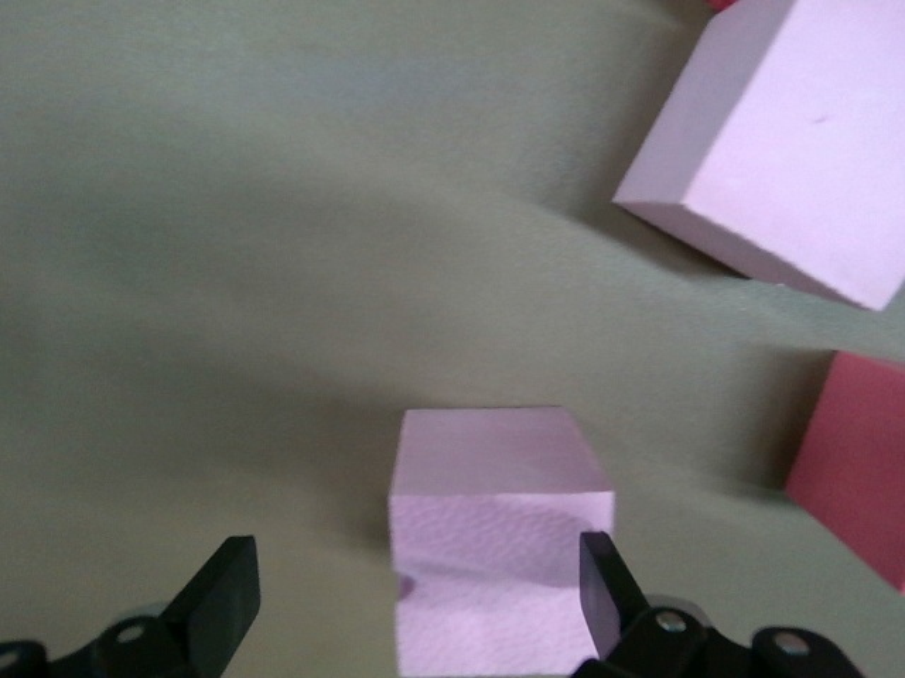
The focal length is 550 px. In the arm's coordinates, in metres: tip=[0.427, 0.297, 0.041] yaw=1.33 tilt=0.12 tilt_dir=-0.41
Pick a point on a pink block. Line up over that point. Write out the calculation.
Pink block: pixel (487, 521)
Going straight down, the gripper lands at: (419, 540)
Gap right in the picture ~ 0.020 m
Gap up in the picture ~ 0.019 m
Picture right, in the arm's axes = (cos(yaw), sin(yaw)) = (cos(1.33), sin(1.33)) = (0.238, 0.971)
Picture up, in the arm's axes = (-sin(yaw), cos(yaw)) = (-0.971, 0.238)
Move = gap right * picture right + gap up * picture up = 0.020 * (0.238, 0.971) + 0.019 * (-0.971, 0.238) = (-0.014, 0.024) m
Goal = tip + move = (0.427, 0.297) + (-0.014, 0.024) = (0.413, 0.321) m
Length of the move = sqrt((-0.014)**2 + 0.024**2) = 0.028 m
Lined up to begin with (within 0.02 m)? 0.028 >= 0.02, so no
